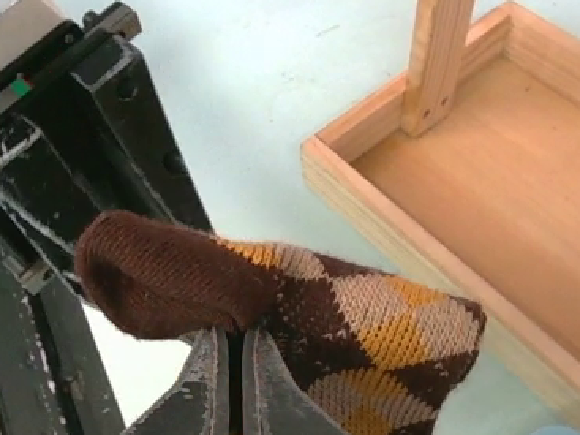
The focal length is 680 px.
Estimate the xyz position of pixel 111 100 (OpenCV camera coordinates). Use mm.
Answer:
(-55, -35, 207)

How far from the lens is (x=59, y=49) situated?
207 millimetres

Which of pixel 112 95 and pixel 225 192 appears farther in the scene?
pixel 225 192

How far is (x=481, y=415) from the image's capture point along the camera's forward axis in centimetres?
46.5

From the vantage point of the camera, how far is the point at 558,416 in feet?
1.50

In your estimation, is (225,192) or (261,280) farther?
(225,192)

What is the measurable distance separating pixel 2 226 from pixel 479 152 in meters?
0.43

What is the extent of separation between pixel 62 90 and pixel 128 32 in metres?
0.03

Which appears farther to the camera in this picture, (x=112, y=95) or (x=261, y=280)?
(x=112, y=95)

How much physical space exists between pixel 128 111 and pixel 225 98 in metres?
0.44

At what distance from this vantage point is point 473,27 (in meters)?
0.59

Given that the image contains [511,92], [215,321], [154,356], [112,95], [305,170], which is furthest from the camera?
[511,92]

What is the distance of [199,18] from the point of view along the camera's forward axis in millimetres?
713

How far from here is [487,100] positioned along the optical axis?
612 mm

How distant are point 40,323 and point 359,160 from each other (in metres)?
0.30

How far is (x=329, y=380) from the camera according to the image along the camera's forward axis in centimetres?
13.5

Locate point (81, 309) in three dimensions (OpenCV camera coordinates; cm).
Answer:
(-17.1, 7.5, 54.3)

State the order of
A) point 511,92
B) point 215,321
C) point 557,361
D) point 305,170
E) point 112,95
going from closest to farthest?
point 215,321 → point 112,95 → point 557,361 → point 305,170 → point 511,92

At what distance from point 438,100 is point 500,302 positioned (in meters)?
0.19

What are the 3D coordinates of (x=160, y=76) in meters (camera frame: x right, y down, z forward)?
(-0.129, -0.137, 0.672)

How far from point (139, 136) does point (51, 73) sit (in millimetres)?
33

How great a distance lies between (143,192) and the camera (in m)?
0.23

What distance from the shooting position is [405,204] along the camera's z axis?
22.03 inches
